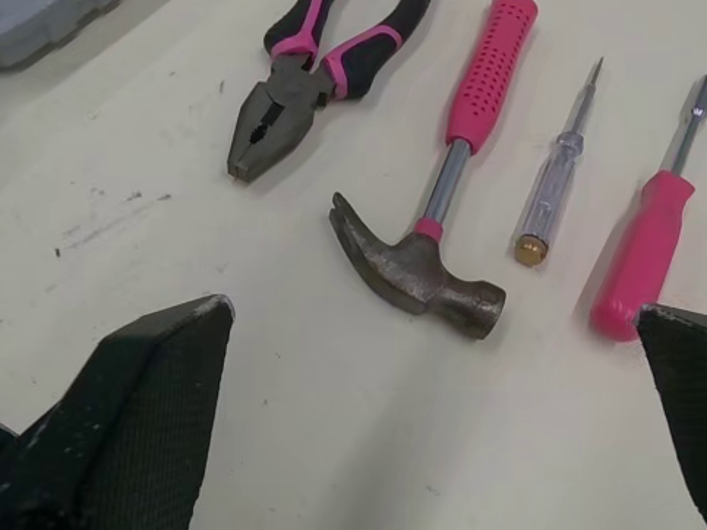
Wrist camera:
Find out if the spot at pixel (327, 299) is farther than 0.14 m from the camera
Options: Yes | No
Yes
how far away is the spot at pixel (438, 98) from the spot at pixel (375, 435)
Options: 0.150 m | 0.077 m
0.150 m
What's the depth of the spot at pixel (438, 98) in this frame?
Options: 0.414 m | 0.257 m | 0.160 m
0.257 m
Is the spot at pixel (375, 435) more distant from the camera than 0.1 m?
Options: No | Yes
Yes
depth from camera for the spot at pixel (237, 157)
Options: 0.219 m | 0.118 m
0.219 m
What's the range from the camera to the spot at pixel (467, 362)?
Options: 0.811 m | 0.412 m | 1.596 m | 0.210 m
0.210 m
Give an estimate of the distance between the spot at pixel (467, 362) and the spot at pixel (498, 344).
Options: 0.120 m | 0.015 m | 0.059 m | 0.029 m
0.015 m
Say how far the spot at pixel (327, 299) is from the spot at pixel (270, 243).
0.030 m
